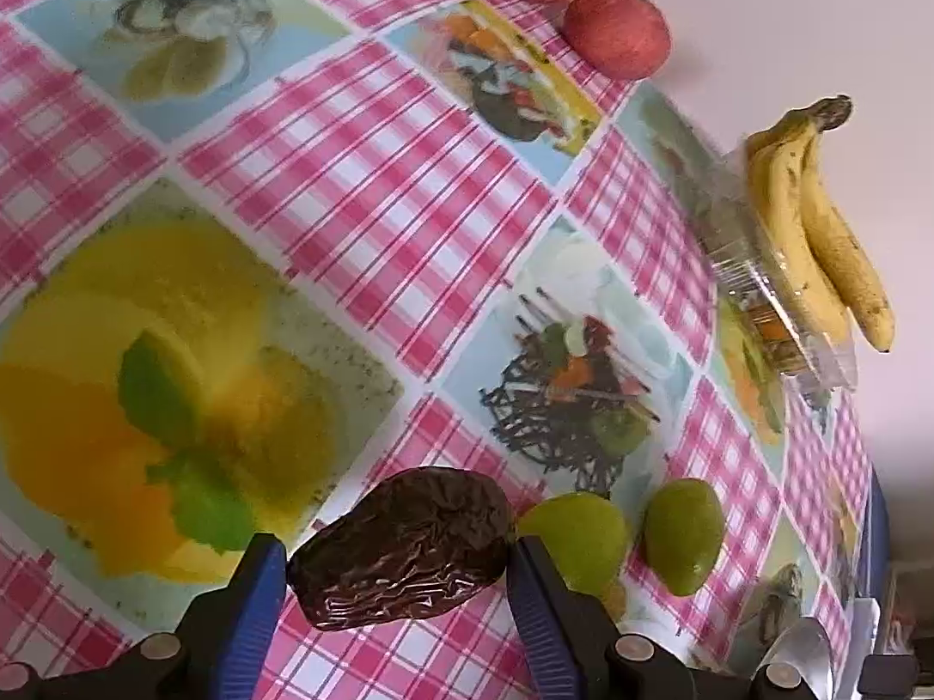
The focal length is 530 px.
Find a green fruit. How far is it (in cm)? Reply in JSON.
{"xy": [684, 520], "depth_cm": 19.8}
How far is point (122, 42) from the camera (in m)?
0.16
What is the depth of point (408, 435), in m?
0.18
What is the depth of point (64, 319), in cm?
13.6
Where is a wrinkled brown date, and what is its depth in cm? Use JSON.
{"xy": [426, 539], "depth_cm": 11.8}
